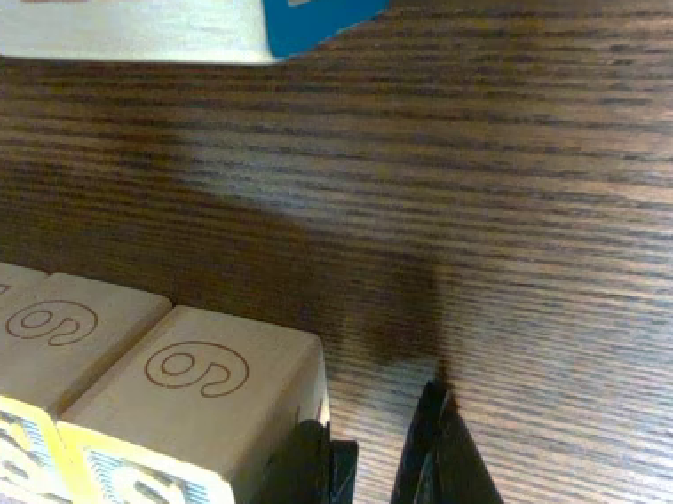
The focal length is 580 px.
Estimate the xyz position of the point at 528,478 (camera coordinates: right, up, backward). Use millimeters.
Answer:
(33, -38, -98)

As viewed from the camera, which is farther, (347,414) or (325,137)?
(347,414)

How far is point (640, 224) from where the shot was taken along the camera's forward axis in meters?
0.070

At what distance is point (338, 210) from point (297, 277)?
0.62 inches

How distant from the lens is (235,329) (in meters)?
0.100

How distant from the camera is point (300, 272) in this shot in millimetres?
95

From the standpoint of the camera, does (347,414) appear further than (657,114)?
Yes

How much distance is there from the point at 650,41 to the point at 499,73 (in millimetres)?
16

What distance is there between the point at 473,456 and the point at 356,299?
0.099 feet

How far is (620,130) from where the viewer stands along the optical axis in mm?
65

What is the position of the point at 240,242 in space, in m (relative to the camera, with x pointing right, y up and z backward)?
(-0.016, 0.002, -0.097)

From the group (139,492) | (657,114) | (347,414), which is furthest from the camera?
(347,414)

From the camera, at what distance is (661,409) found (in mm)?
81

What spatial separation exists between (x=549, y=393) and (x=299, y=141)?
53mm

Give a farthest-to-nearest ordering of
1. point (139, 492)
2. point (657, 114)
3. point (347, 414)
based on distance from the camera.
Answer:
point (347, 414)
point (139, 492)
point (657, 114)

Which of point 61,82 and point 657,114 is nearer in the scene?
point 657,114

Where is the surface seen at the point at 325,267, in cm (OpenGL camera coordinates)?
(-0.2, -0.2, -9.2)

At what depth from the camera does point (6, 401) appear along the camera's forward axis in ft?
0.290

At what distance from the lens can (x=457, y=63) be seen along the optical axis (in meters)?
0.069

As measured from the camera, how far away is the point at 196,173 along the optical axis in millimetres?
93

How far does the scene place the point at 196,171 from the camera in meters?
0.093

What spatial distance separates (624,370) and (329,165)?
0.051m
